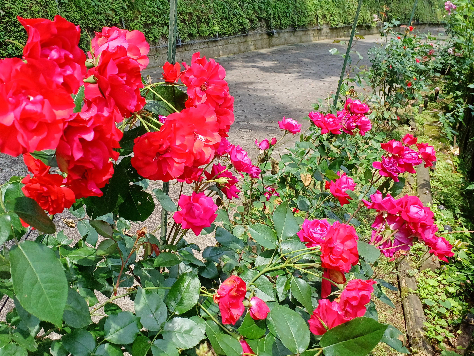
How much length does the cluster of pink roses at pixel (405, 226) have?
6.0 inches
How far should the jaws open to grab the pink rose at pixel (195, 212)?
2.2 inches
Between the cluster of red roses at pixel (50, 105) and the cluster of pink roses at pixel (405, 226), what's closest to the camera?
the cluster of red roses
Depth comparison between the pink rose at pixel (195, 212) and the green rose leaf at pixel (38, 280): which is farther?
the pink rose
